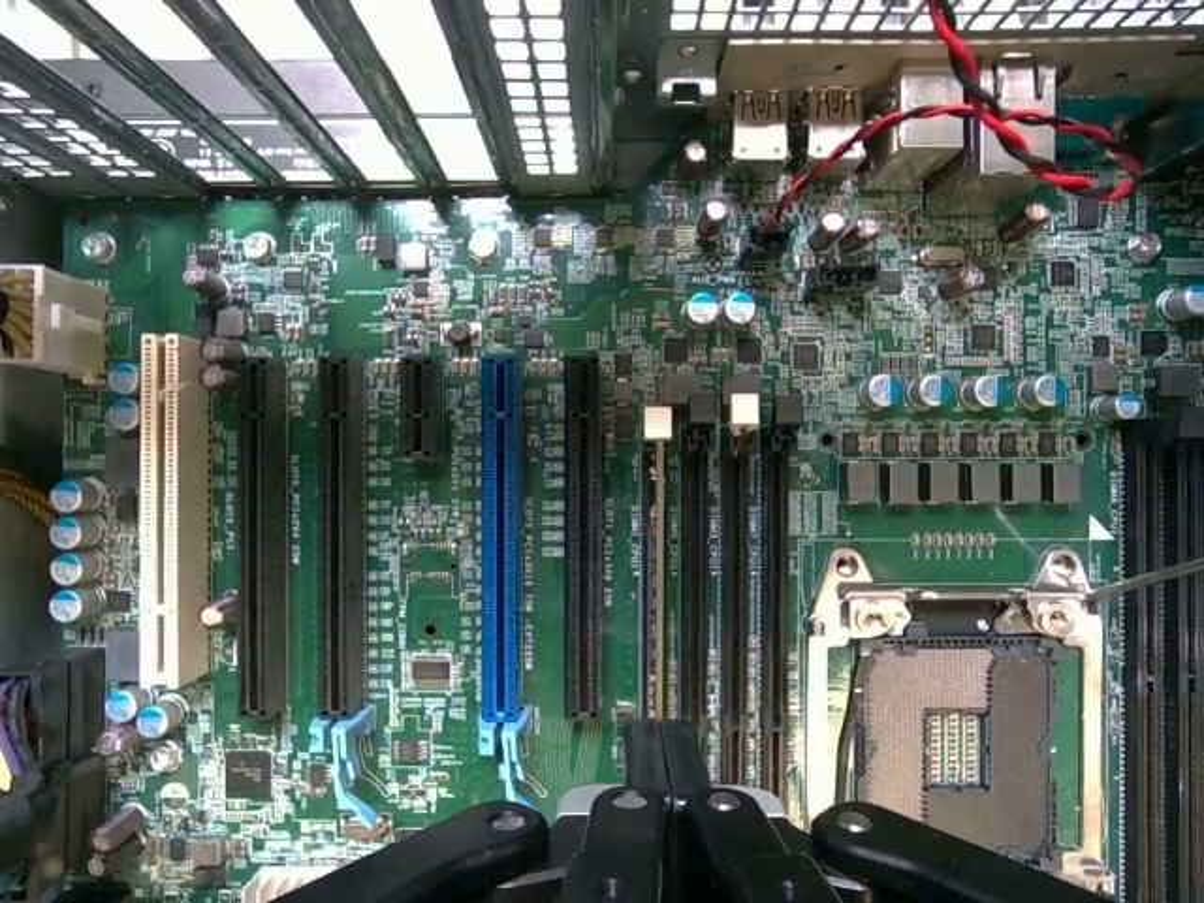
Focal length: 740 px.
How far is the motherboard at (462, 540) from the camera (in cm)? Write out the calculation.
Actual size: about 27.6 cm
Edge pixels: (64, 545), (1143, 533)
Size in pixels = sqrt((1143 - 64)^2 + (545 - 533)^2) = 1079 px
Distance = focal length * actual size / size in pixels = 740 * 27.6 / 1079 = 18.9 cm
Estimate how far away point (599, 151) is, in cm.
16.9
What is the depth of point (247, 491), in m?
0.18
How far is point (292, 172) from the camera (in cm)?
18.2
